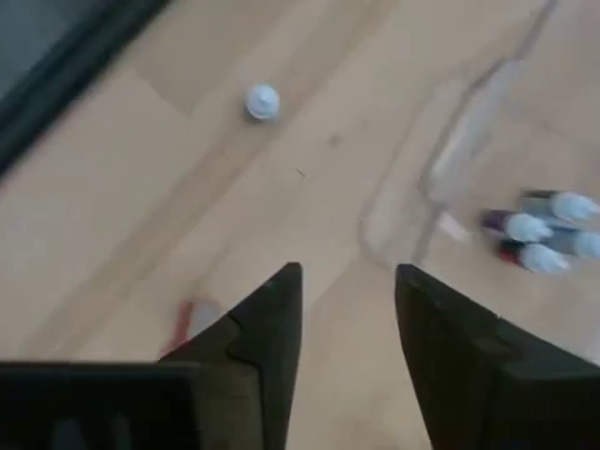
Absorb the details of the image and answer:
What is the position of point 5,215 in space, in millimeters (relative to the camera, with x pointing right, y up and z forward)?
(-163, 5, 226)

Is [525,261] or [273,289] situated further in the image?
[525,261]

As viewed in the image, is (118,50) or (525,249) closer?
(118,50)

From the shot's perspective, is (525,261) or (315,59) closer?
(315,59)

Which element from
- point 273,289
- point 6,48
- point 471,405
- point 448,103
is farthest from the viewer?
point 448,103

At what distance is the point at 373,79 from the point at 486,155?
0.319 feet

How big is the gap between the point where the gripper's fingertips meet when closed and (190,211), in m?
0.16

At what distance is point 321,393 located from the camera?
273mm

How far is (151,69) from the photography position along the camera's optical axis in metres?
0.23

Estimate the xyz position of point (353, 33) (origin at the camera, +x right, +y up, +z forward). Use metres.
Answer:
(0.034, 0.121, 0.253)

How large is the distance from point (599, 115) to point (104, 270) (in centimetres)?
35.9

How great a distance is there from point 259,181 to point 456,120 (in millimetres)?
141

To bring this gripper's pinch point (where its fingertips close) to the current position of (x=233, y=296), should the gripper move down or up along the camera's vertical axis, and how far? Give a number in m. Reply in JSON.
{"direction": "down", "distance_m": 0.027}

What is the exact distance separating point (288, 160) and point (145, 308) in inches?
4.91

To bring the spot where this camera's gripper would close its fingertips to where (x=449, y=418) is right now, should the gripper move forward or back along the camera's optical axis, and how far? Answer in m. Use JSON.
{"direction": "back", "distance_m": 0.033}

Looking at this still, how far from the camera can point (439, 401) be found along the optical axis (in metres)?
0.08

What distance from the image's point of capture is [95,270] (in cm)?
23.8

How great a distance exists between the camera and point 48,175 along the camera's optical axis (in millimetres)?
228

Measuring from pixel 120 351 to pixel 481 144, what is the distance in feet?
0.89

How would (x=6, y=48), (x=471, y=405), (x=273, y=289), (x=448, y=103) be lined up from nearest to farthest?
1. (x=471, y=405)
2. (x=273, y=289)
3. (x=6, y=48)
4. (x=448, y=103)

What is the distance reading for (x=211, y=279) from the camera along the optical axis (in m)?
0.25

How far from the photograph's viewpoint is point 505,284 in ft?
0.96

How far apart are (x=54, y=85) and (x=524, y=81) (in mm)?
298

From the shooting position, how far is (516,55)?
276 mm

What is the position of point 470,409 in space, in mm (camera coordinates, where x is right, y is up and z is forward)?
(29, -31, 68)

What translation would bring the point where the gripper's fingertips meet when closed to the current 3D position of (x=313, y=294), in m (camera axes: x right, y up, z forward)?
(-0.004, -0.027, 0.156)

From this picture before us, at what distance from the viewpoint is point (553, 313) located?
303mm
